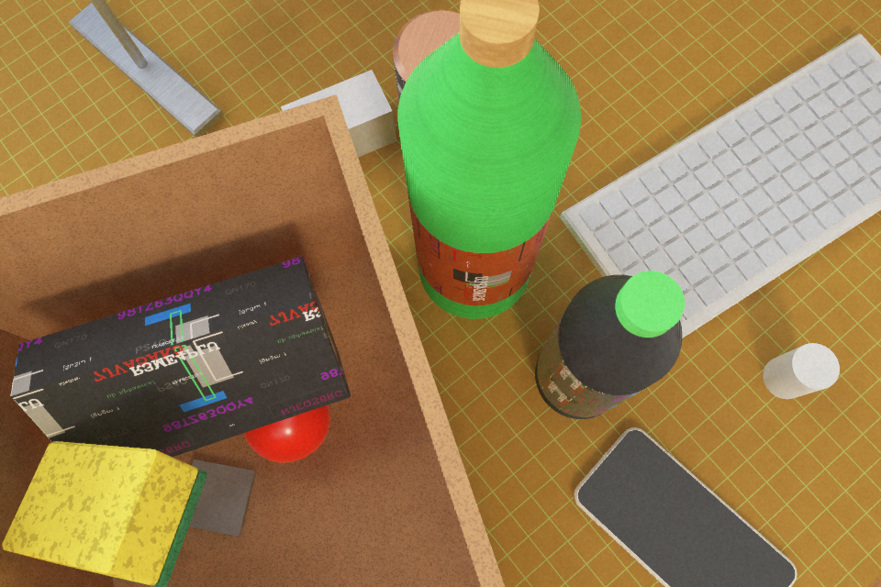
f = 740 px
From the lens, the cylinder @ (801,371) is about 50.3 cm away.
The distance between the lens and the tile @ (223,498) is 52.4 cm.
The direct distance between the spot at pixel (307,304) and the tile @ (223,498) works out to 19.5 cm.
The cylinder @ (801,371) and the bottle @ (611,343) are 20.1 cm apart.
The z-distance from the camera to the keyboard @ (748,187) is 57.5 cm.
